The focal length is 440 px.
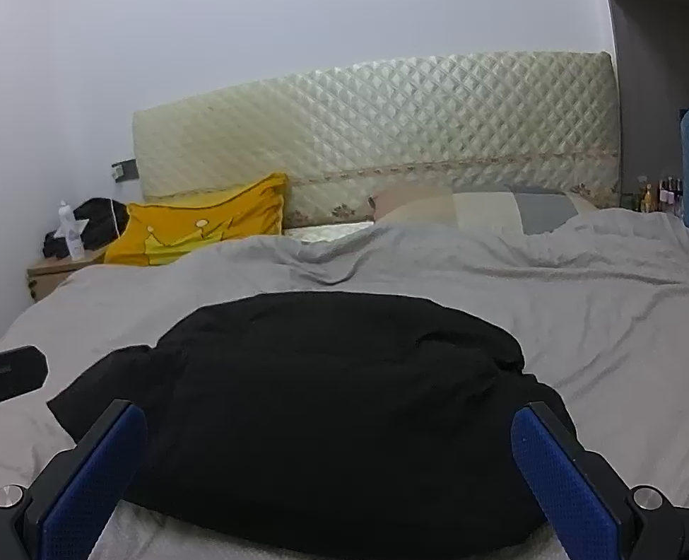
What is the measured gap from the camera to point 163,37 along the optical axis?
133.2 centimetres

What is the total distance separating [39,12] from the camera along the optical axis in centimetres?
126.9

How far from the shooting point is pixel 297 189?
1403 millimetres

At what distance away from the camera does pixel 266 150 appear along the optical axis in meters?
1.370

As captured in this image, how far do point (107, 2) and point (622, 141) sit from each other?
6.492 feet

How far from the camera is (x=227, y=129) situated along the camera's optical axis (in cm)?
136.1

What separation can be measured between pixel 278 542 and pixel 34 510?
333mm

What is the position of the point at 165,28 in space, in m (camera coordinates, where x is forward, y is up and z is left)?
(1.317, 0.933, 0.655)

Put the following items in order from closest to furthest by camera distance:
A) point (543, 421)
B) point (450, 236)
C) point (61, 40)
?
point (543, 421) → point (450, 236) → point (61, 40)

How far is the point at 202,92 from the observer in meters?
1.399

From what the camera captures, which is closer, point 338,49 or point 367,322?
point 367,322

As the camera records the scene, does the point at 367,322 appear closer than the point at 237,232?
Yes

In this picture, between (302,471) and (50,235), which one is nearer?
(302,471)

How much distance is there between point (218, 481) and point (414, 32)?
1.357 m

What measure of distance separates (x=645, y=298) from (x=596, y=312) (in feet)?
0.384

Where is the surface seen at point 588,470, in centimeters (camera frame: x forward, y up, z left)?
(7.7, -4.1, -5.3)

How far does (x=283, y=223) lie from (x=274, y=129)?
316 millimetres

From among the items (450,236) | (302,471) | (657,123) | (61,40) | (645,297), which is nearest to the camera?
(302,471)

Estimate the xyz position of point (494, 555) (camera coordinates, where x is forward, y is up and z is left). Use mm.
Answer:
(325, -252, -140)

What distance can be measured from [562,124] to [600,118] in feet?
0.474

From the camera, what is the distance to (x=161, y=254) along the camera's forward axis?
1197 millimetres

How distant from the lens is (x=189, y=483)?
1.152 feet

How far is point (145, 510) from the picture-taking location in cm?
41.6
